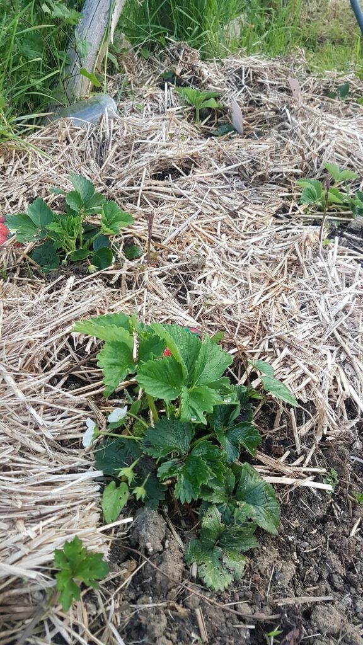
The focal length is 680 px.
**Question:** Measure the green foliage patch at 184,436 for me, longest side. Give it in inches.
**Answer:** 13.6 inches

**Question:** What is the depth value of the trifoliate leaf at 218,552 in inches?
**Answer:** 30.9 inches

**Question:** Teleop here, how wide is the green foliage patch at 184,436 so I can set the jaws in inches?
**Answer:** 9.5 inches

